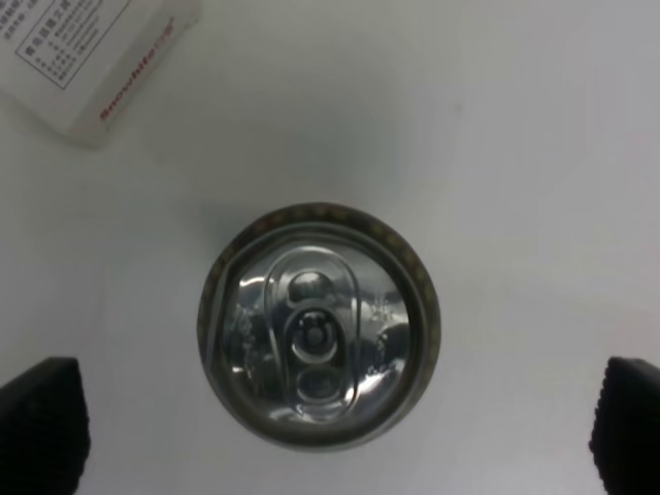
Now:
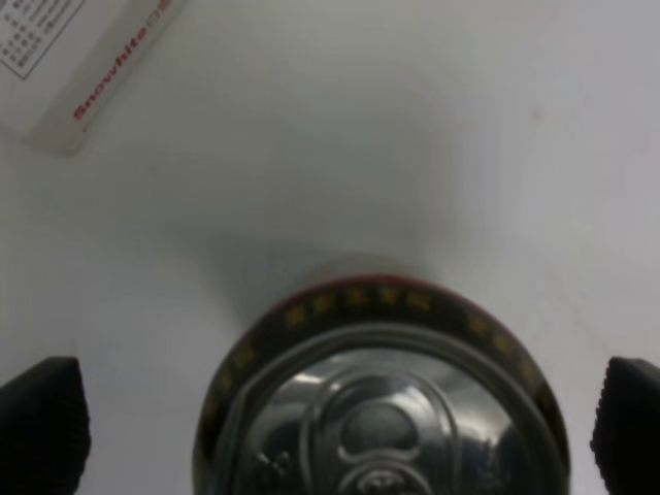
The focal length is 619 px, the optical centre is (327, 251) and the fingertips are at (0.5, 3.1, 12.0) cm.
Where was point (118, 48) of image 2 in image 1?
[133, 65]
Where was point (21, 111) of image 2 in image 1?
[61, 114]
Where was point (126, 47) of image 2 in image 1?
[139, 64]
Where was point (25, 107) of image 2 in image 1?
[64, 110]
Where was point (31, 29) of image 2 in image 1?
[68, 51]
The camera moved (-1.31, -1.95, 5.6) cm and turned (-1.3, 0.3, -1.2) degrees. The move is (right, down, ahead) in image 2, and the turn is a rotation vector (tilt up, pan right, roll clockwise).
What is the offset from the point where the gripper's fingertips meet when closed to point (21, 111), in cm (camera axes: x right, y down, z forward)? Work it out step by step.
Match in image 1: (61, 114)
Lens distortion: small
With the camera's turn undone = (61, 114) rotated by (1.3, -0.3, 1.2) degrees = (59, 93)
Shift in x = 59 - 21 = 38 px
Pixels from centre = 59 - 327 = -268 px
Depth = (focal length * move right - pixels from centre * move ahead) / shift = (619 * (-1.31) - (-268) * 5.6) / 38 = (-810.89 - (-1500.8)) / 38 = 689.91 / 38 = 18.2 cm
Right of the camera ≈ -8.8 cm
Down from the camera ≈ -4.0 cm
From the fingertips = (right, down, depth) - fingertips = (-8.8, -4.0, 18.2) - (0.5, 3.1, 12.0) = (-9.3, -7.1, 6.2) cm
Would closing now pinch that exact spot? no
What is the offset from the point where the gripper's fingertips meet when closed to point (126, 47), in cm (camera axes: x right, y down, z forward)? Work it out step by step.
Match in image 1: (139, 64)
Lens distortion: small, but there's too little parallax to triangulate reliably
Depth by eye ≈ 19.1 cm
Right of the camera = (x - centre x) * depth / focal length = (126 - 327) * 19.1 / 619 = -6.2 cm
Down from the camera = (y - centre y) * depth / focal length = (47 - 251) * 19.1 / 619 = -6.3 cm
From the fingertips = (right, down, depth) - fingertips = (-6.2, -6.3, 19.1) - (0.5, 3.1, 12.0) = (-6.7, -9.4, 7.1) cm
Would closing now pinch that exact spot? no
